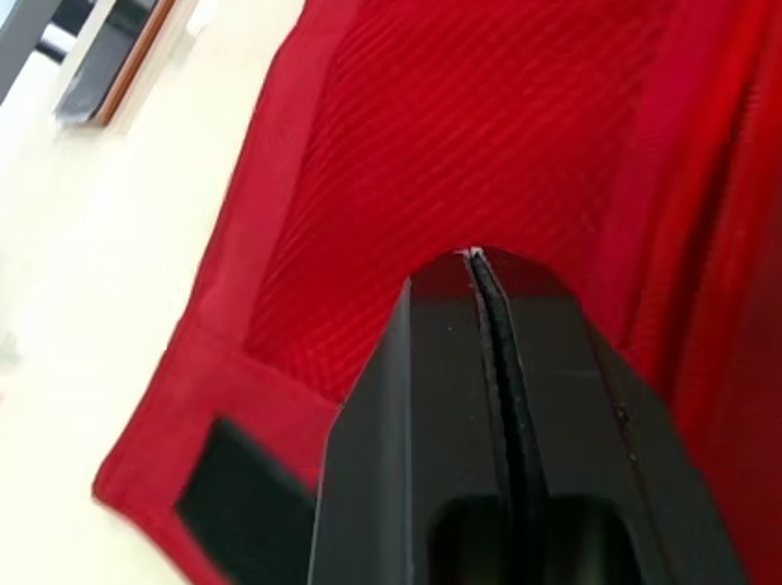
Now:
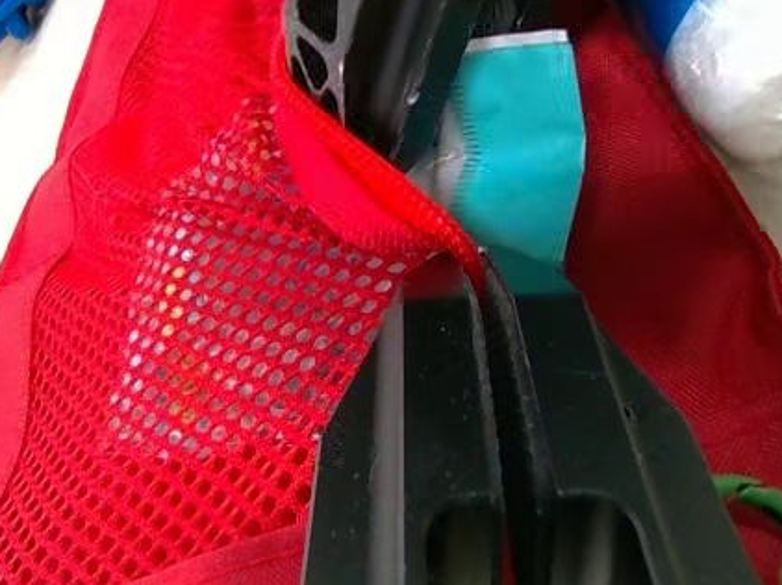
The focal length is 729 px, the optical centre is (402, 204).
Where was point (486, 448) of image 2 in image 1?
on the gripper
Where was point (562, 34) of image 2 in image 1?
out of view
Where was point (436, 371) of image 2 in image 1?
on the gripper
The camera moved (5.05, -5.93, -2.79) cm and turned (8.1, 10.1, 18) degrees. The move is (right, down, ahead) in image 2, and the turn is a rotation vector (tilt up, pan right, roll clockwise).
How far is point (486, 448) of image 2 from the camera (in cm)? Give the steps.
Same point in image 1: it moves with the camera, so can't triangulate
Estimated depth ≈ 5.9 cm
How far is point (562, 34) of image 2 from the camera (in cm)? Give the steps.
Same point in image 1: out of view, so can't triangulate
Estimated depth ≈ 11.0 cm
